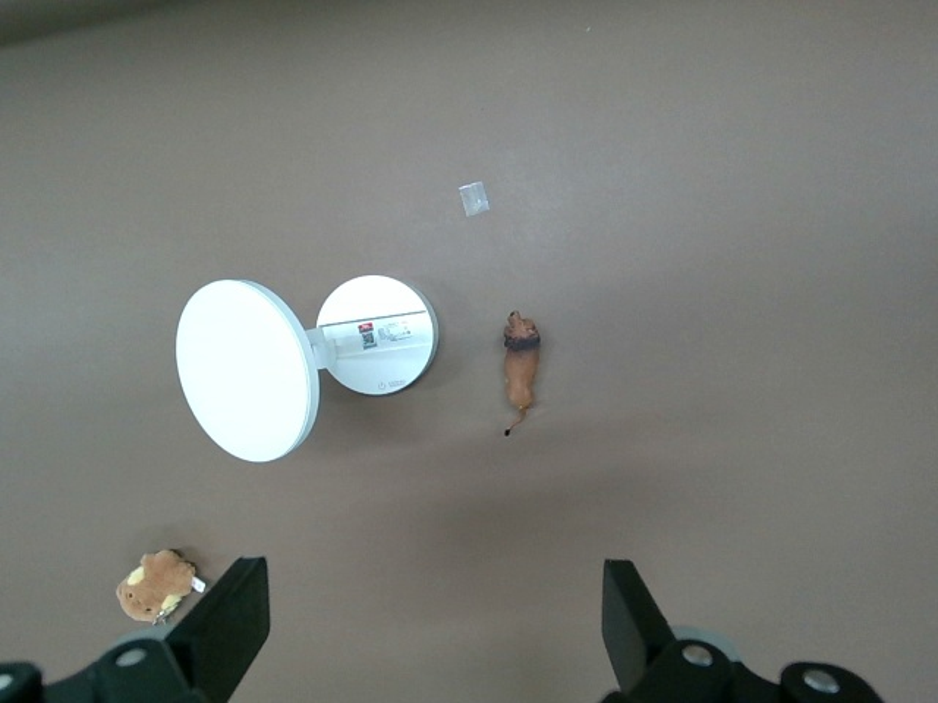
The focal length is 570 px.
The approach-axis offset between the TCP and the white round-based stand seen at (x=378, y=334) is 40 centimetres.
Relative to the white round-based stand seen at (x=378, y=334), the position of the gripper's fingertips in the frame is lower.
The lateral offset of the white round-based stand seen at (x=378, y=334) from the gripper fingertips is 8 centimetres left.
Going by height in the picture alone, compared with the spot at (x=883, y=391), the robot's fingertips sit lower.
